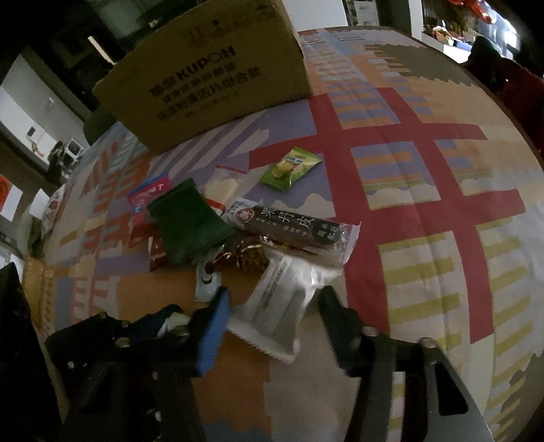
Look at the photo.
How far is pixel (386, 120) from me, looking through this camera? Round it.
16cm

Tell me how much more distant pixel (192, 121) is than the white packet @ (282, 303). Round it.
11cm

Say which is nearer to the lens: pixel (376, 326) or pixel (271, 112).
pixel (376, 326)

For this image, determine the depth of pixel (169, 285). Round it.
16cm

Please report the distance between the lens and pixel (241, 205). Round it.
15cm

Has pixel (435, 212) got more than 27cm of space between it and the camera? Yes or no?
no

